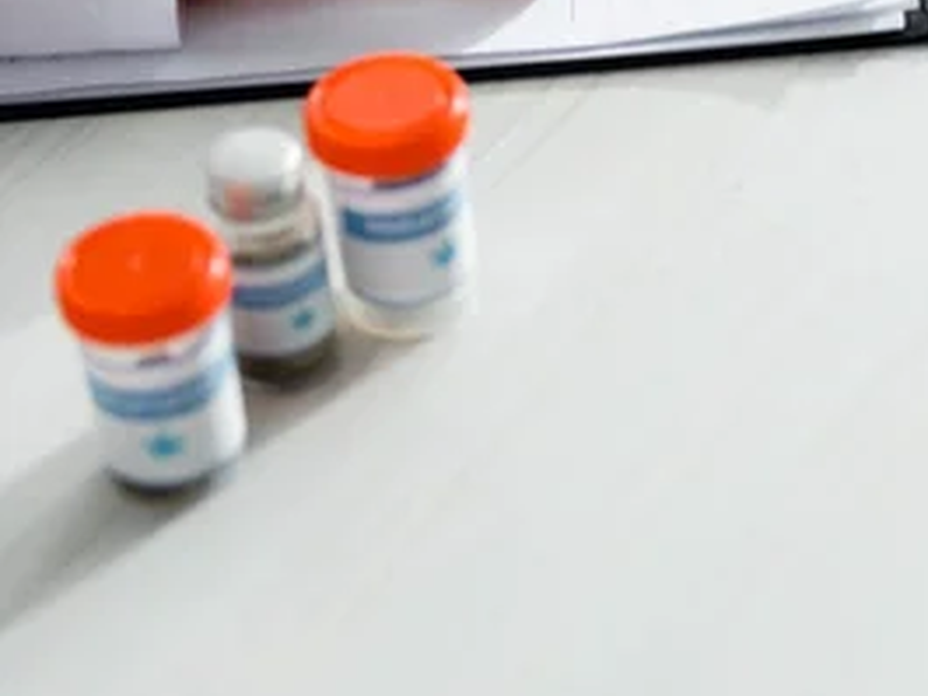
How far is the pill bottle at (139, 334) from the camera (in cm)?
126.5
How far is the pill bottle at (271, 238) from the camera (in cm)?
129.5
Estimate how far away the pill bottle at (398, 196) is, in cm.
130.5
